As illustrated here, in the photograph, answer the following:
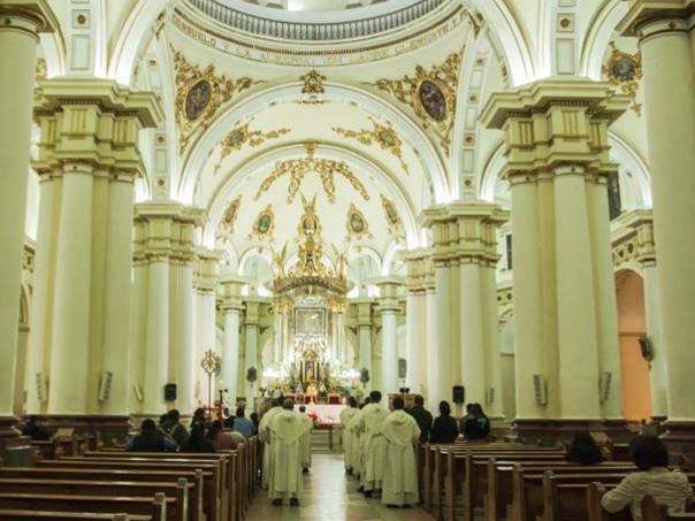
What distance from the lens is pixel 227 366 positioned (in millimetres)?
32281

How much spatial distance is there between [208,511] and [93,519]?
128 inches

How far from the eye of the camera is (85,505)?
405 centimetres

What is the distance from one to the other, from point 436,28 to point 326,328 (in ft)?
57.6

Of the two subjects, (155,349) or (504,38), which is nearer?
(504,38)

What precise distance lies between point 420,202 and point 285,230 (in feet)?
33.3

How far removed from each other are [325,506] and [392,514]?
1.07 metres

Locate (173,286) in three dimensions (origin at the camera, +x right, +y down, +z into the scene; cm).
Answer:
(-407, 62, 1975)

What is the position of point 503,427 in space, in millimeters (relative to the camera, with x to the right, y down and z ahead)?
(3369, 3618, 19030)

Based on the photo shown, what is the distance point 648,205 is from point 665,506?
16748 millimetres

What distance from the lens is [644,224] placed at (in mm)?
19301

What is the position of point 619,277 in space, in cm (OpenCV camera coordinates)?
(677, 42, 2190)

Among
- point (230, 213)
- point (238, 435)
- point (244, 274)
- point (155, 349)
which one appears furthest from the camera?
point (244, 274)

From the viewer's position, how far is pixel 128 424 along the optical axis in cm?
1176

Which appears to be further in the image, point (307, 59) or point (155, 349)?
point (307, 59)

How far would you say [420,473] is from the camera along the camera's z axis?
1164 centimetres

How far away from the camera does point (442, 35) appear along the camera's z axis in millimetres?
19595

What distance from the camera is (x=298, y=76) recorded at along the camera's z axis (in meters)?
21.8

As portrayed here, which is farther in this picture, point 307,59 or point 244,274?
point 244,274

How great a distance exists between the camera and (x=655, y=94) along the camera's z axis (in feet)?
25.3

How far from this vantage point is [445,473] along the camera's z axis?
9586 mm

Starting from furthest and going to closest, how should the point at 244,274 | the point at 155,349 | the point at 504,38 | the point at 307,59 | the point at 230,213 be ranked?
1. the point at 244,274
2. the point at 230,213
3. the point at 307,59
4. the point at 155,349
5. the point at 504,38

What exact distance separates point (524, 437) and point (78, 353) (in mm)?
6161
